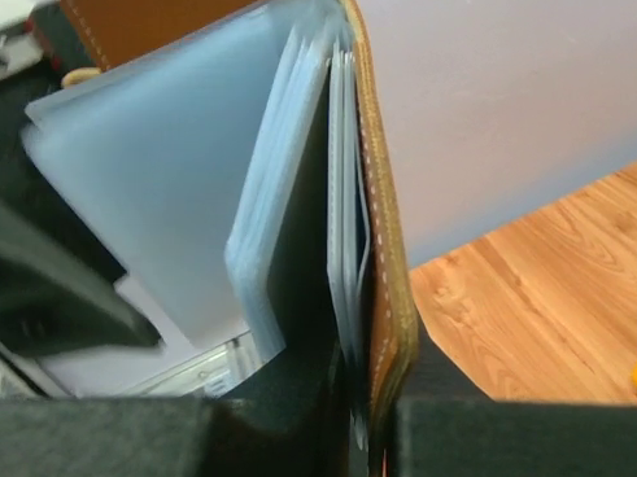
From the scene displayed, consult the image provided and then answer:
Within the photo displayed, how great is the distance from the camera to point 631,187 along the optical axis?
75.6 centimetres

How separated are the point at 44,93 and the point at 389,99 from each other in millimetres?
507

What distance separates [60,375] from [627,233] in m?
0.758

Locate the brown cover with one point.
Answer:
(387, 313)

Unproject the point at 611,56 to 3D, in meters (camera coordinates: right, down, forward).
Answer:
(0.412, -0.257, 0.731)

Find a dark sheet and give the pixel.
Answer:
(308, 222)

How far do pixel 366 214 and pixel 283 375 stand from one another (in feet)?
0.094

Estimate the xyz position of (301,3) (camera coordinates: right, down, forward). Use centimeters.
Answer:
(-0.3, -5.0, 11.8)

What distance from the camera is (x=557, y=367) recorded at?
58.4 cm

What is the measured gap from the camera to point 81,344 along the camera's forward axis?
0.627 ft

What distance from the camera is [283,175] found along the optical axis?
0.093 m

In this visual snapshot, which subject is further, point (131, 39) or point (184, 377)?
point (184, 377)

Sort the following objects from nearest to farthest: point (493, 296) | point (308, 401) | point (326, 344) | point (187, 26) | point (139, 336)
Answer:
1. point (308, 401)
2. point (326, 344)
3. point (187, 26)
4. point (139, 336)
5. point (493, 296)

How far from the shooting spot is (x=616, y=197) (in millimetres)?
748

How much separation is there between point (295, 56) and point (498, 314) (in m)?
0.619

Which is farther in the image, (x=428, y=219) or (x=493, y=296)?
(x=428, y=219)

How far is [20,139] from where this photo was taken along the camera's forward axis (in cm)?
22.0

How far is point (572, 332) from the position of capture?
2.006 ft

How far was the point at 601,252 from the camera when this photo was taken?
0.684 meters
